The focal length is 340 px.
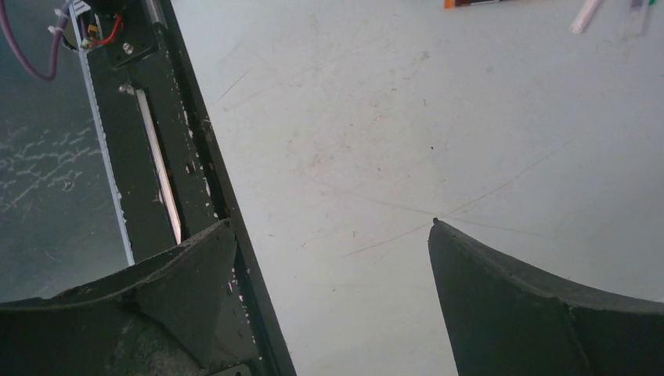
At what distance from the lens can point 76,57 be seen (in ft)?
1.562

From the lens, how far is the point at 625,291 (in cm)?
31.0

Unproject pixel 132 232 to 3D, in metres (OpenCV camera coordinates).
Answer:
(-0.249, 0.054, 0.413)

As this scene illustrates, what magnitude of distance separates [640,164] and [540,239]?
0.119m

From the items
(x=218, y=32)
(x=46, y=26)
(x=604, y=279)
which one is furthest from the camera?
(x=46, y=26)

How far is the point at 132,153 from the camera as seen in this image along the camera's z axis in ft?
1.414

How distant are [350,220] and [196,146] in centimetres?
21.4

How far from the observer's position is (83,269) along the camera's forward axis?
420 millimetres

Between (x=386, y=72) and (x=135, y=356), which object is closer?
(x=135, y=356)

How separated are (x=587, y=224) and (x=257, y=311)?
0.351 m

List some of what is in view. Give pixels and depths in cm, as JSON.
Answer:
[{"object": "black rail", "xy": [188, 157], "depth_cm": 41.8}]

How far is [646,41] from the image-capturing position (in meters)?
0.339

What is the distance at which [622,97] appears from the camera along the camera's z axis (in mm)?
336

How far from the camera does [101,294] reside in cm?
7.0

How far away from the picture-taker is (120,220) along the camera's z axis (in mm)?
420

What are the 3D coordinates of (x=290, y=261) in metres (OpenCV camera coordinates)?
(-0.050, 0.081, 0.377)

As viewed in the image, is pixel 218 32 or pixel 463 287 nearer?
pixel 463 287

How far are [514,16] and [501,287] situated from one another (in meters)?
0.390
